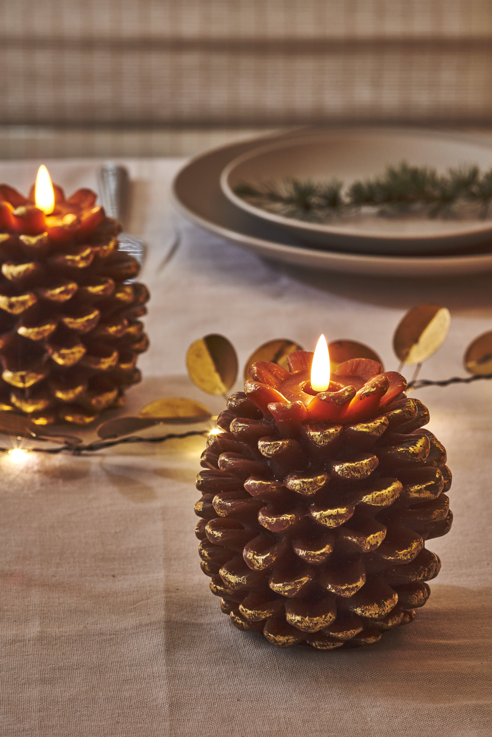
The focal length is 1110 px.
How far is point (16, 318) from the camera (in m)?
0.612
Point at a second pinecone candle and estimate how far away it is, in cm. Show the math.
Position in the image: (321, 505)
Edge pixels: (310, 645), (341, 364)
Size in the image = sqrt((341 - 310)^2 + (645 - 364)^2) = 283 px
Real size: about 11.9 cm
Depth = focal length * real size / size in the image = 1110 * 11.9 / 283 = 46.7 cm
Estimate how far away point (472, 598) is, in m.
0.518
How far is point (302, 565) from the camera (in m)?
0.465
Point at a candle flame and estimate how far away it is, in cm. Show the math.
Position in the image: (320, 367)
Edge pixels: (319, 390), (322, 335)
Size in the image = sqrt((322 - 319)^2 + (390 - 335)^2) = 55 px
Real size: about 2.4 cm
Depth = focal length * real size / size in the image = 1110 * 2.4 / 55 = 48.4 cm
